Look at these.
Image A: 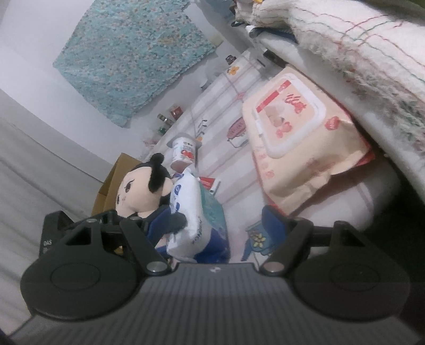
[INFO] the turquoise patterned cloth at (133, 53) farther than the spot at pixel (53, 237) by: 130cm
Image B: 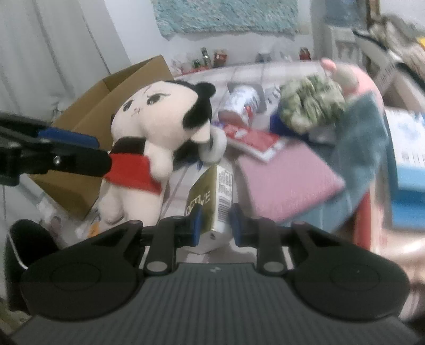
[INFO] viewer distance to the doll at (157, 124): 22cm
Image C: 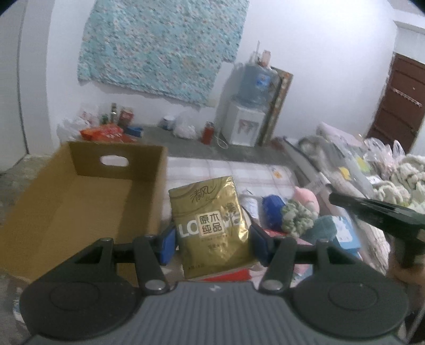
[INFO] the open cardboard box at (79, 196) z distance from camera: 44cm
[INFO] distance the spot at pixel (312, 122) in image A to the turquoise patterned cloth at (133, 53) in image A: 182cm
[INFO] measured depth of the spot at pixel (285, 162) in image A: 18cm
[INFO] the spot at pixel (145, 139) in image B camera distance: 23cm
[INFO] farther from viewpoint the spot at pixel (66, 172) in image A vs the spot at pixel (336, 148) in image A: the spot at pixel (66, 172) in image A
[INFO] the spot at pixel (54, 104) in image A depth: 130cm
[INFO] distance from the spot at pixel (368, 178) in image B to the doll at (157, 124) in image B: 23cm
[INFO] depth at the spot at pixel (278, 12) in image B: 119cm
